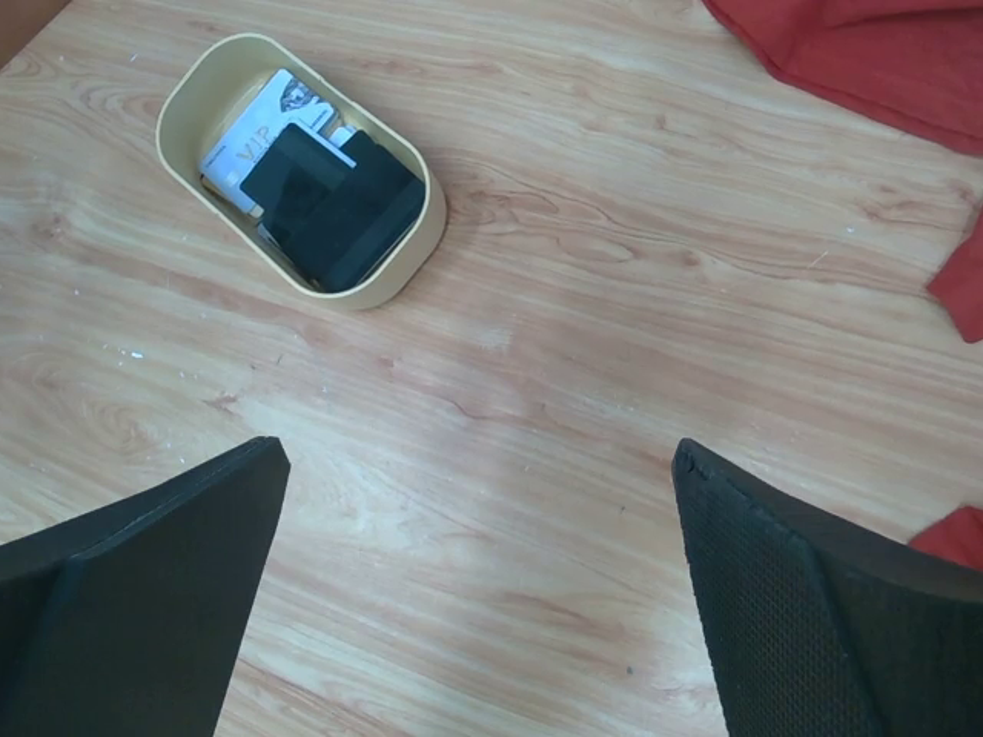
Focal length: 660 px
Input: Is the fingertip distance to the black card at x=337, y=208 shorter than 600 millimeters? Yes or no?
Output: Yes.
Input: How far are you from the whitish printed card at x=260, y=131? Measure from the fingertips. (Unit: millimetres)
Output: I estimate 351 millimeters.
